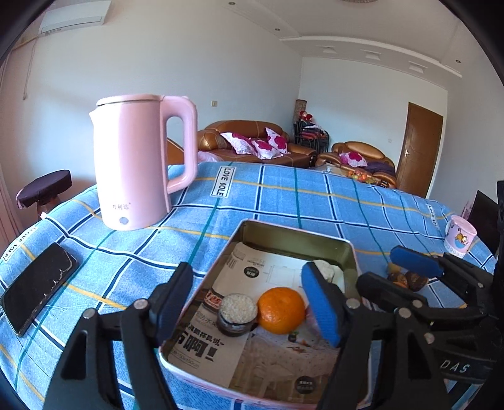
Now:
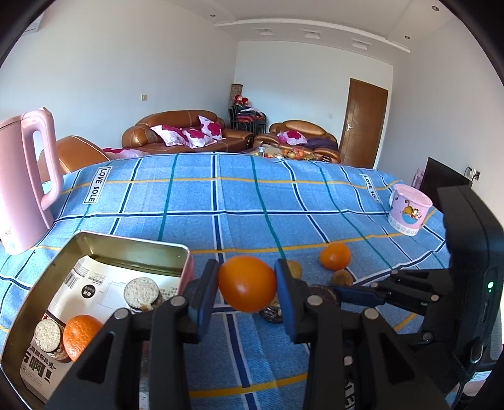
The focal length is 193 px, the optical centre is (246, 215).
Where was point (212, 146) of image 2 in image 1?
[278, 159]
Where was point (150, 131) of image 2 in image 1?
[220, 136]
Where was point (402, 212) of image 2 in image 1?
[455, 238]
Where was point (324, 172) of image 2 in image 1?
[402, 199]
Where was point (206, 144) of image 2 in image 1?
[273, 156]
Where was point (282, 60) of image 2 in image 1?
[344, 79]
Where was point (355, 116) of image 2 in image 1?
[413, 142]
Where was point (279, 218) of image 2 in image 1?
[378, 232]
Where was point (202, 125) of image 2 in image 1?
[269, 137]
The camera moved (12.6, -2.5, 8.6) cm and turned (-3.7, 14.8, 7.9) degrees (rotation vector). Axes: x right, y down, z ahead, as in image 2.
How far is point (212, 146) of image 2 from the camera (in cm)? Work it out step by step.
Match in image 1: (278, 159)
Lens distortion: small
Corrected for the turn = (278, 159) rotated by (3.7, -14.8, -7.9) degrees = (219, 145)
Disparity in x = 219 - 212 = 7 px, too small to triangulate
Depth: about 240.9 cm
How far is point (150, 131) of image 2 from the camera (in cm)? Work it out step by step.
Match in image 1: (220, 136)
Lens distortion: too large to triangulate
Depth: about 196.1 cm
